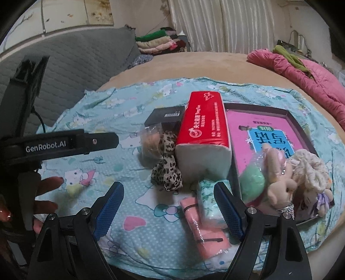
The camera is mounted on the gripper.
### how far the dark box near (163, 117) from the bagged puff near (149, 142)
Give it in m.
Around 0.062m

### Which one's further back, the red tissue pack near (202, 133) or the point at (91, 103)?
The point at (91, 103)

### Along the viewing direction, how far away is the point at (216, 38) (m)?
Around 1.862m

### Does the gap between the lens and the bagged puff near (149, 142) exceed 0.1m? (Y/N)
Y

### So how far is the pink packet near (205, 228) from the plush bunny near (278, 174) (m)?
Around 0.118m

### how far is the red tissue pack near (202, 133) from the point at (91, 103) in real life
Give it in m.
Around 0.564m

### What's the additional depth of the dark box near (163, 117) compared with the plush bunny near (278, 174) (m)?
Around 0.134m

